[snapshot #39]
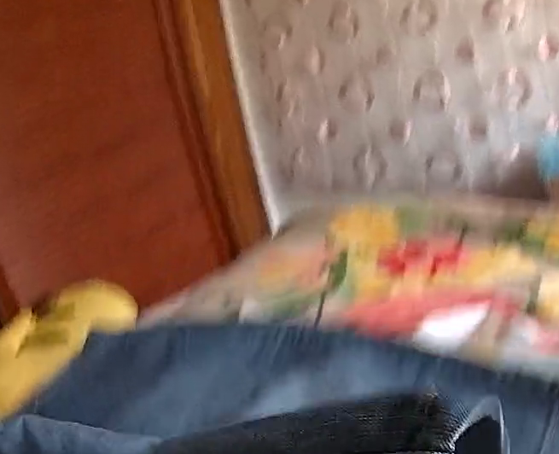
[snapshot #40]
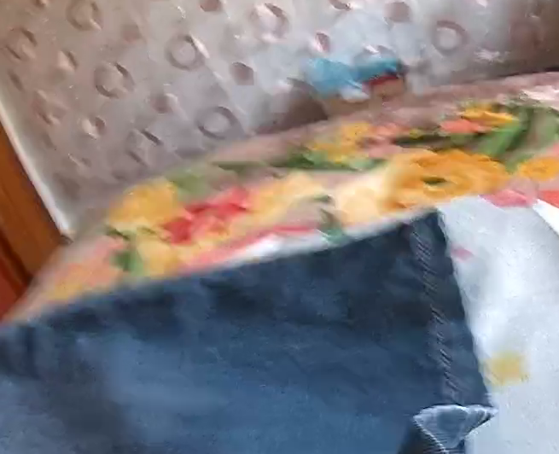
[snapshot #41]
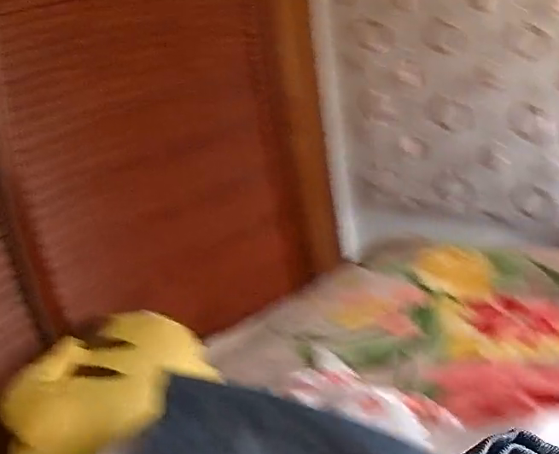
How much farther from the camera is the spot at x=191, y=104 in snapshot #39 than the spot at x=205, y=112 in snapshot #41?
0.306 m
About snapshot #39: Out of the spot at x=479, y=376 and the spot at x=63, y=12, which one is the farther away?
the spot at x=63, y=12
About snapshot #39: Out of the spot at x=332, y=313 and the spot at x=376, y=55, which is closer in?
the spot at x=332, y=313
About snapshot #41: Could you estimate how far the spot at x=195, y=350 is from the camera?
0.825 m
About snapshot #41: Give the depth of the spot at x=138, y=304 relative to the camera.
1.018 m
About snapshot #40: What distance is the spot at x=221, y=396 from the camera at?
0.202 m
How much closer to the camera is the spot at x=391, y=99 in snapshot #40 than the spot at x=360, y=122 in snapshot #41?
0.526 m
